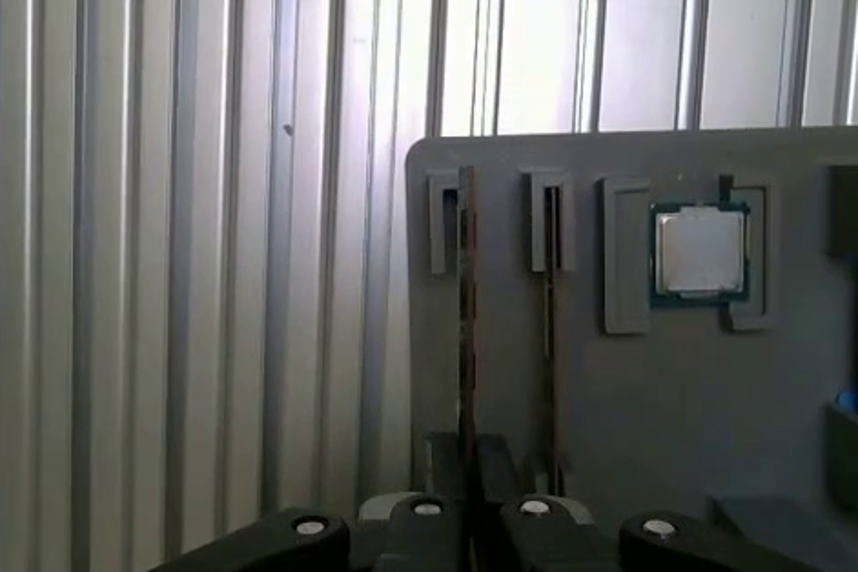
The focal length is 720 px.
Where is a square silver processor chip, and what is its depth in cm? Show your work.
Location: (698, 261)
Endpoints: (654, 252), (745, 252)
Size in the image = 745 - 654 = 91 px
Physical size ≈ 3.3 cm
Distance = focal length * physical size / size in the image = 720 * 3.3 / 91 = 26.1 cm
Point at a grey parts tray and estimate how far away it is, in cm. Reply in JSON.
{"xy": [691, 407], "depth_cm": 27.6}
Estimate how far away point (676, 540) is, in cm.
10.3
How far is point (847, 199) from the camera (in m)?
0.255
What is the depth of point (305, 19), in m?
0.275
